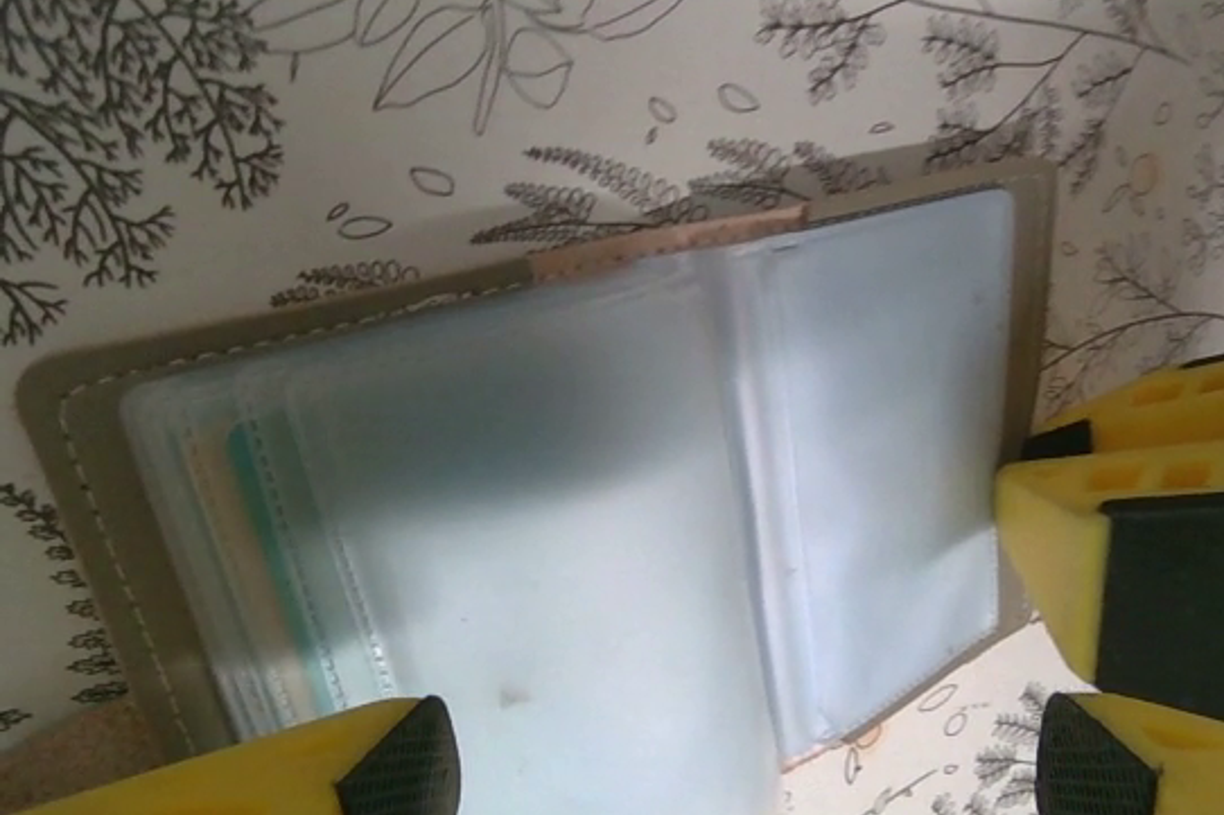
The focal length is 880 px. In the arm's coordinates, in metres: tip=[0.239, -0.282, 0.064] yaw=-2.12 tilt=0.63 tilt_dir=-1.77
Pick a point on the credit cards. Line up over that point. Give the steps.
Credit cards: pixel (267, 549)
Spot straight below the gripper: (577, 593)
Offset right in the image ≈ -0.039 m
Offset up in the image ≈ 0.015 m
Image right, in the arm's axes = (cos(yaw), sin(yaw)) = (cos(-2.12), sin(-2.12)) = (-0.522, -0.853)
Image up, in the arm's axes = (-sin(yaw), cos(yaw)) = (0.853, -0.522)
Move = offset right * image right + offset up * image up = -0.039 * (-0.522, -0.853) + 0.015 * (0.853, -0.522) = (0.033, 0.025) m
New position = tip + move = (0.239, -0.282) + (0.033, 0.025) = (0.272, -0.257) m
Length of the move = sqrt(0.033^2 + 0.025^2) = 0.041 m
Lined up to begin with (within 0.02 m)? 0.041 >= 0.02, so no
